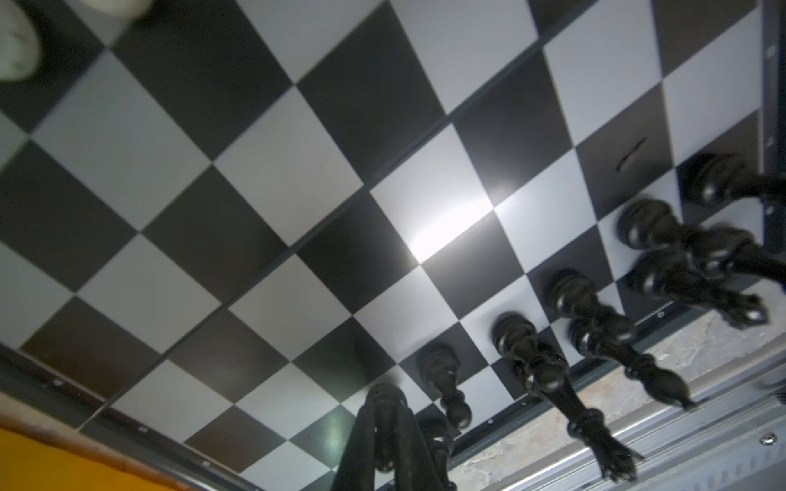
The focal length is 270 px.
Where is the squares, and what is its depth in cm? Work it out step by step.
Pixel: (276, 191)
Opposite edges: (250, 205), (329, 135)
Apparent span = √((329 - 250)² + (205 - 135)²) = 106 px
Actual span ≈ 2.7 cm
Depth = focal length · actual span / apparent span = 270 · 2.7 / 106 = 6.9 cm
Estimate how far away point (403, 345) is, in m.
0.100
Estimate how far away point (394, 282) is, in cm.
9.0
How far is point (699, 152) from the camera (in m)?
0.087
